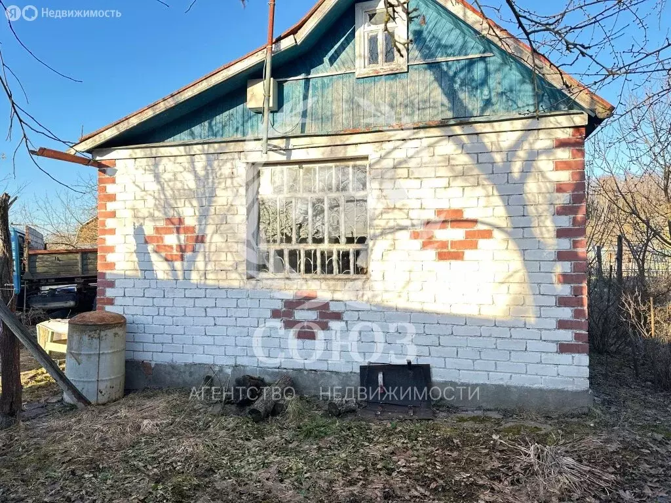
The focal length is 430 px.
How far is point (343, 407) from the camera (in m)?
4.660
